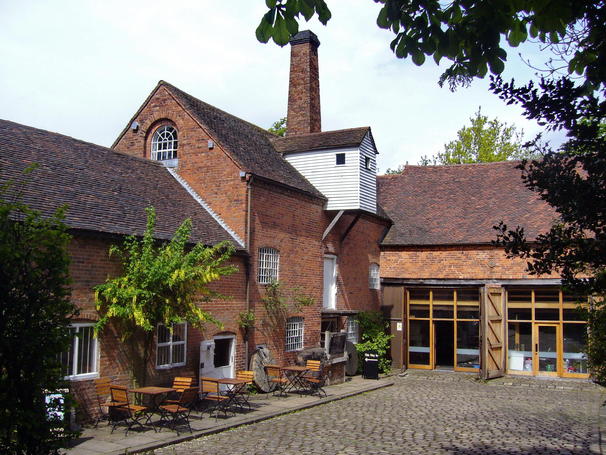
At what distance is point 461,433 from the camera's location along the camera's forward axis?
10.7 m

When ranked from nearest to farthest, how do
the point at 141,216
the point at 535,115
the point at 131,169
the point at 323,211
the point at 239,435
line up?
the point at 535,115 → the point at 239,435 → the point at 141,216 → the point at 131,169 → the point at 323,211

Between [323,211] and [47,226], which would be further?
[323,211]

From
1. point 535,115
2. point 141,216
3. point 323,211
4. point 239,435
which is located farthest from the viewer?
point 323,211

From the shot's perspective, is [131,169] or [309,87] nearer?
[131,169]

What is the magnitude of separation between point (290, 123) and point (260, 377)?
11320mm

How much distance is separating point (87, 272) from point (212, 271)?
247 centimetres

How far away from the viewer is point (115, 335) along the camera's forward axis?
1117cm

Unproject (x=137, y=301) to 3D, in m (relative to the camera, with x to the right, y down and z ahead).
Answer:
(-3.21, 1.43, 10.78)

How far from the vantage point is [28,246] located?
4.97 meters

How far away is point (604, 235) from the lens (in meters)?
4.44

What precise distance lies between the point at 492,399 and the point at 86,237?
11380 millimetres

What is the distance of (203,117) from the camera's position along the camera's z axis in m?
17.3

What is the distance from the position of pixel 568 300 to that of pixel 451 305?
4110 mm

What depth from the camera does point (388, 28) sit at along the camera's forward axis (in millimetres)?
4725

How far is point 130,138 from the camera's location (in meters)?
18.1

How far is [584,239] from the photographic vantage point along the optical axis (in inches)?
187

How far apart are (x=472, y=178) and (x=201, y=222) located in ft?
46.1

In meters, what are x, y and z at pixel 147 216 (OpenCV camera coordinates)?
(-3.65, -0.27, 13.09)

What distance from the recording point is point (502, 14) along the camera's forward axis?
14.4 ft

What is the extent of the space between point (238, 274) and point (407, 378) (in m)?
8.34

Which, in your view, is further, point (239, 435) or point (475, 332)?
point (475, 332)

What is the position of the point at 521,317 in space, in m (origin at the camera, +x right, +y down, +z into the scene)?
(8.03, 3.30, 20.42)
